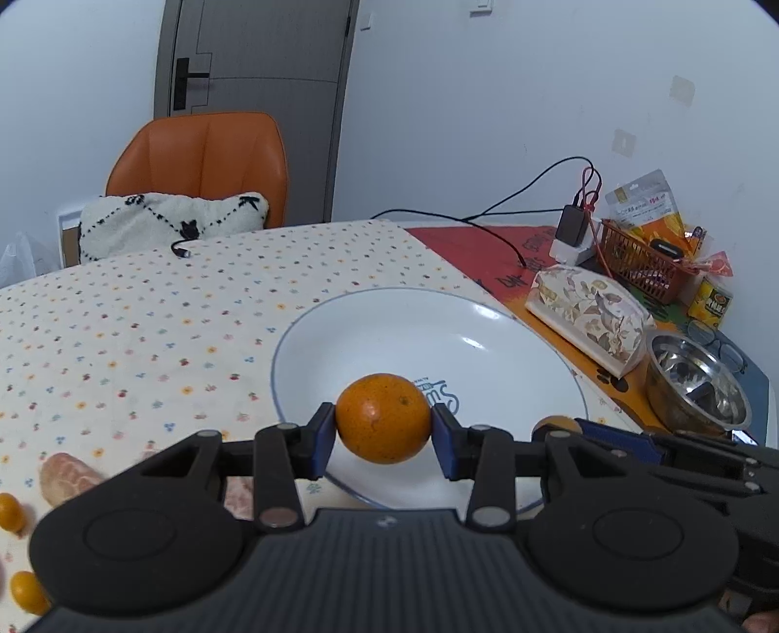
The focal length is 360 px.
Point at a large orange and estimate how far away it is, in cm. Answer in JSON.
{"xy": [382, 414], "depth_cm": 13.1}
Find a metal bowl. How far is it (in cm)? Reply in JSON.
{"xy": [688, 407], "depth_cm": 21.4}
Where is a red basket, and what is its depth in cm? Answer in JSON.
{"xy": [639, 264], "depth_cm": 52.7}
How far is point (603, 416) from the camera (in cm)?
24.9
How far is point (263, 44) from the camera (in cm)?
113.3
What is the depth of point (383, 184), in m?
1.370
